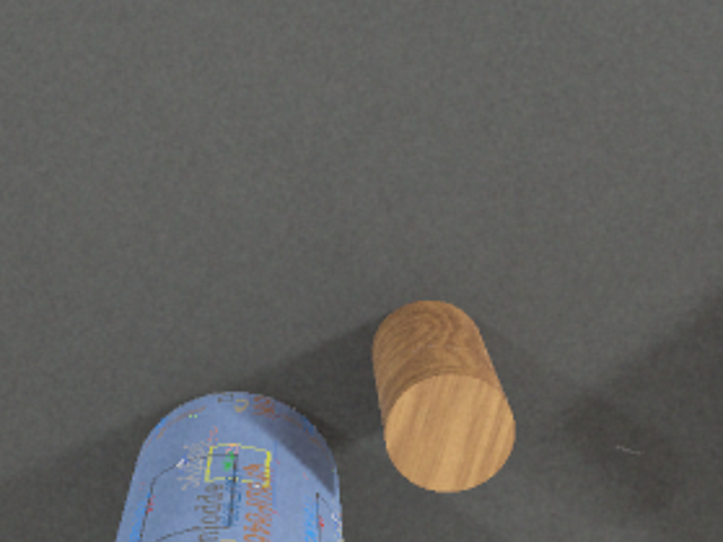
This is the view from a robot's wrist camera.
Query: Estimate how far from the lens the cylinder seen at 439,398 is. [meters]
Result: 0.273
Query: Out of the surface at 218,532 and the surface at 136,14, which is closer in?
Result: surface at 218,532
Query: The surface at 638,273 — depth, in meters?
Result: 0.319
Query: Please tell me the depth of the surface at 177,278 as seen from the camera. [meters]
Result: 0.313
